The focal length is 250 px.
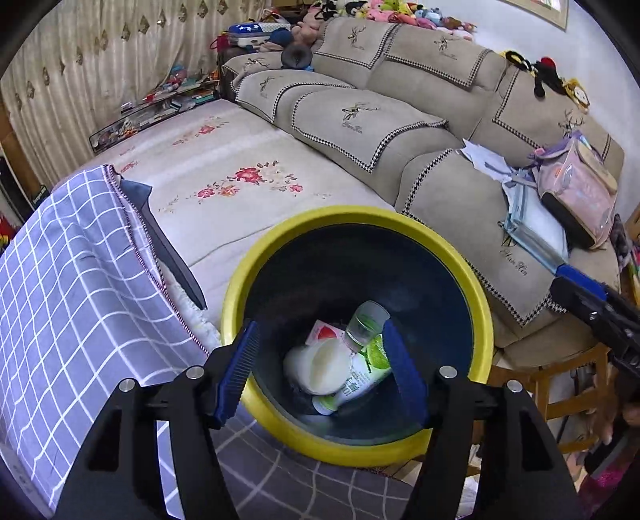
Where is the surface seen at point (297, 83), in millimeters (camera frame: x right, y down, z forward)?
(-111, -1002, 1096)

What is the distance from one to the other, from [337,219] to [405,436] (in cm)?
20.4

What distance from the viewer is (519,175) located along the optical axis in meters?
0.616

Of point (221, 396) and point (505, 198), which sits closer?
point (221, 396)

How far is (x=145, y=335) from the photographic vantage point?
0.413ft

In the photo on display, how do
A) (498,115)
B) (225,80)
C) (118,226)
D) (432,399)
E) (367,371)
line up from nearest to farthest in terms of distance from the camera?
(432,399)
(118,226)
(367,371)
(498,115)
(225,80)

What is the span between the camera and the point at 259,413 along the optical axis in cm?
13.2

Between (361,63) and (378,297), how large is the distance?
1.585 meters

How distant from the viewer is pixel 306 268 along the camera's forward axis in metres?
0.262

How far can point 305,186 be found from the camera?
3.205 ft

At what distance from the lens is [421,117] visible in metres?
0.887

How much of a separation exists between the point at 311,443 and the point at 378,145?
897 mm

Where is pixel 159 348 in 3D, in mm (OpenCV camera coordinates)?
(-103, 55, 130)

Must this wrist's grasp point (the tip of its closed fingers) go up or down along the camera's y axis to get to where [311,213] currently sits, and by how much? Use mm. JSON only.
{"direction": "up", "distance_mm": 84}

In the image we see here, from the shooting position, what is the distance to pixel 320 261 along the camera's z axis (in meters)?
0.267

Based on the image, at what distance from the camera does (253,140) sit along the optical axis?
120.6 centimetres

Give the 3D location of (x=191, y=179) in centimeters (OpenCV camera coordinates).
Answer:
(-59.0, -39.7, 99.4)

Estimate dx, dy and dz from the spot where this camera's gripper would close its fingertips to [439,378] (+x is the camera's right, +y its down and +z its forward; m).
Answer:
(0.041, 0.004, -0.061)

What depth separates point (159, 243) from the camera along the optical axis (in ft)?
1.191

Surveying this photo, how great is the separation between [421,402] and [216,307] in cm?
67.8

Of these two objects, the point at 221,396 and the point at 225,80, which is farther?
the point at 225,80

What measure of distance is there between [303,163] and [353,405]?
1.020 m

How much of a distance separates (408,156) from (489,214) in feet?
1.147

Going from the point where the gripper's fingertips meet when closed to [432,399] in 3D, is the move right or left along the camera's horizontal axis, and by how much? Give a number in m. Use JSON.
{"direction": "right", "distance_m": 0.037}

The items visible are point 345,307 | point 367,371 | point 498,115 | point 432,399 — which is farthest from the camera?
point 498,115

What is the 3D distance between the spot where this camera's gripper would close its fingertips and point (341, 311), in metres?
0.229
